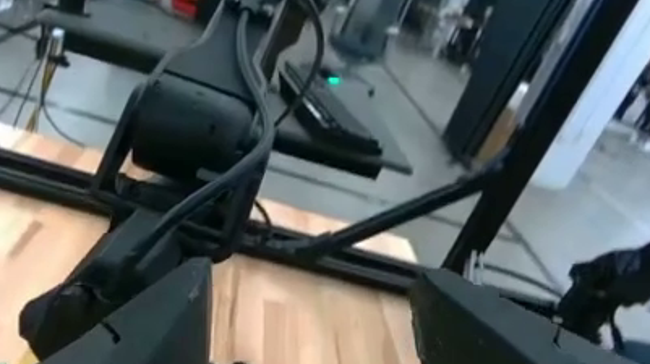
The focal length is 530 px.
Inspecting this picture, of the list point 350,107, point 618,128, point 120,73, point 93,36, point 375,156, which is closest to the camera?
point 93,36

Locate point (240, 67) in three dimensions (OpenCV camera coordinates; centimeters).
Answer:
(-5.0, -6.7, 30.6)

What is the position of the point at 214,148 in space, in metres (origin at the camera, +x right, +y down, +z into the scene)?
(-0.058, -0.018, 0.271)

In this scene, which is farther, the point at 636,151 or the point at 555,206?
the point at 636,151

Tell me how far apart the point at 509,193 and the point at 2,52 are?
3.467m

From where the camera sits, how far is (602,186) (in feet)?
16.827

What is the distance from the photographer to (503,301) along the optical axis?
0.288ft

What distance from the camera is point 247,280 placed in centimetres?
68.6

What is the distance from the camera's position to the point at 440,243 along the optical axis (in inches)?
116.56

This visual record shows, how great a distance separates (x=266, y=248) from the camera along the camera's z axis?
2.424 feet

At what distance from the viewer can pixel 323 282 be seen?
750 millimetres

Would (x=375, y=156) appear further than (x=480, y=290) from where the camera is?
Yes

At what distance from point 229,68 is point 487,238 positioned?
561 millimetres

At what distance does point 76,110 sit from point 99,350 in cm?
314.6

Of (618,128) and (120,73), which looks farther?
(618,128)

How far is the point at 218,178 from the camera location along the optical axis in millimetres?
268

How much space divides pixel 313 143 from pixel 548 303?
0.508 meters

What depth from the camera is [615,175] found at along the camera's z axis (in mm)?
5419

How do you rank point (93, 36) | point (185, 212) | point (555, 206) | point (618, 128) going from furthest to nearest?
point (618, 128)
point (555, 206)
point (93, 36)
point (185, 212)

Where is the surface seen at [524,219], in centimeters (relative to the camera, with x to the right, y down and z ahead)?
(133.8, 25.5, 371.1)

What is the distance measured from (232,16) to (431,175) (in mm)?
3575

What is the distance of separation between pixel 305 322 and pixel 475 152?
3596mm

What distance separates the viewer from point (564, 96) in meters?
0.674
